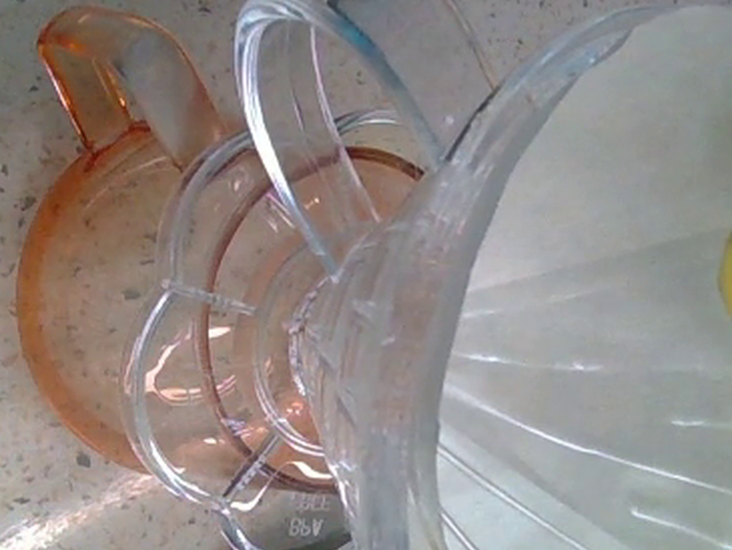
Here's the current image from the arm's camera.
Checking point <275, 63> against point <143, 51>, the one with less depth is point <275, 63>.
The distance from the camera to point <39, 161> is 21.1 centimeters.
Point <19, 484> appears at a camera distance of 21.1 centimeters.
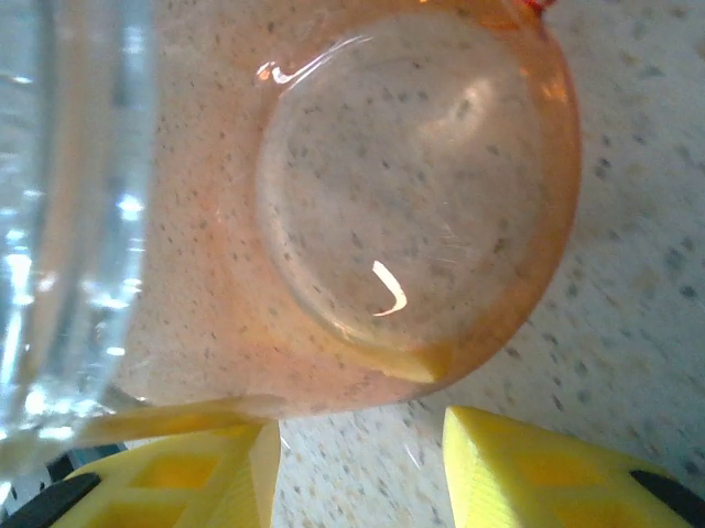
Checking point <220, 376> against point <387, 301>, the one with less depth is point <387, 301>.
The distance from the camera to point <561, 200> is 8.9 centimeters.
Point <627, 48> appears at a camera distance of 8.1 centimeters.
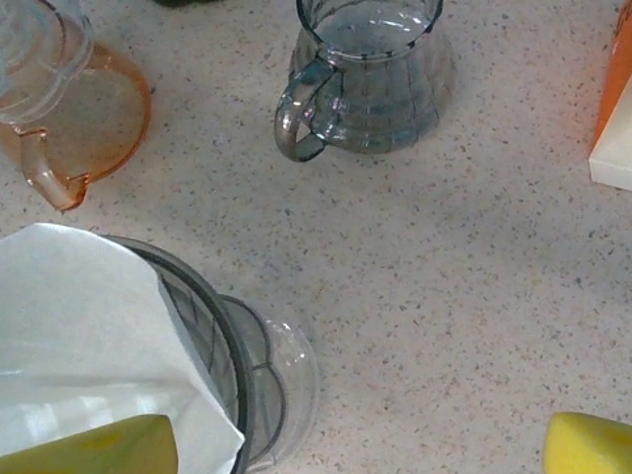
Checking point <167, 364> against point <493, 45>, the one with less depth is point <167, 364>.
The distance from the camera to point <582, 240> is 31.3 centimeters.
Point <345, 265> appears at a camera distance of 32.9 centimeters.
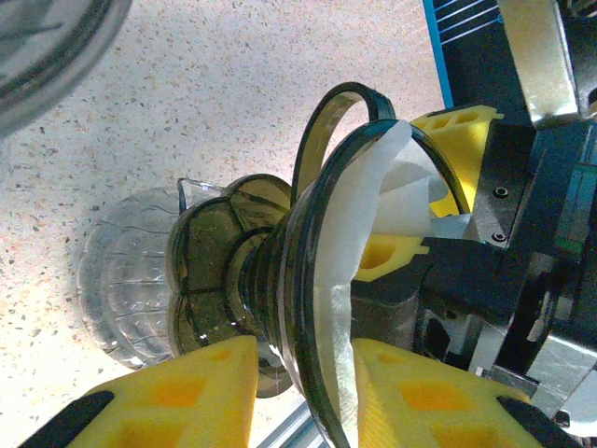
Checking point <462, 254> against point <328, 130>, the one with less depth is point <462, 254>.
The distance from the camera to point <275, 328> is 9.8 centimeters.
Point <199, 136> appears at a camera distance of 25.9 centimeters.
